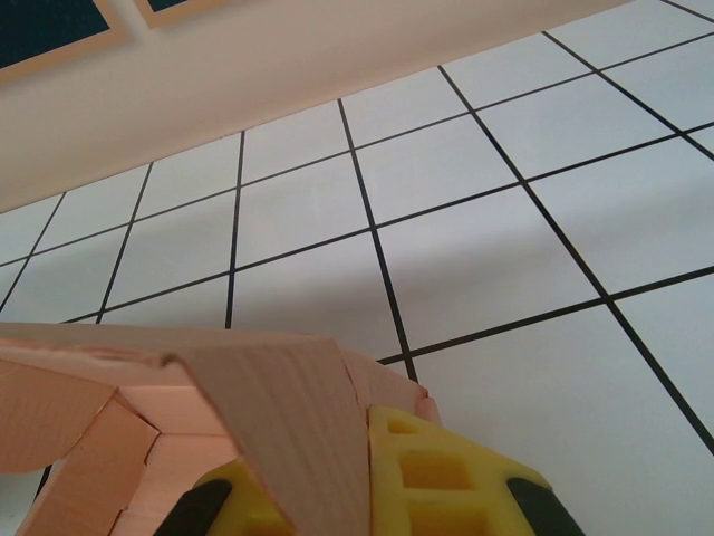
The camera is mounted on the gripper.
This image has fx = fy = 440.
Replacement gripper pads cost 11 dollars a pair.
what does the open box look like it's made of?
It looks like it's made of cardboard.
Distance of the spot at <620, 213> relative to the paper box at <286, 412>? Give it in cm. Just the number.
24.9
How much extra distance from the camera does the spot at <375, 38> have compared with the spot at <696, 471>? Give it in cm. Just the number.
26.6
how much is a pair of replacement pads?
11 dollars
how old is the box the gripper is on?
Can't tell its age from the photo.
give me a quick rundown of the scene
Yellow gripper fingers are at the bottom of the view, on either side of the wall of an open cardboard box. Behind it is a white surface with a grid of dark lines, and past that a plain pale area with parts of two dark, light-bordered panels at the top left.
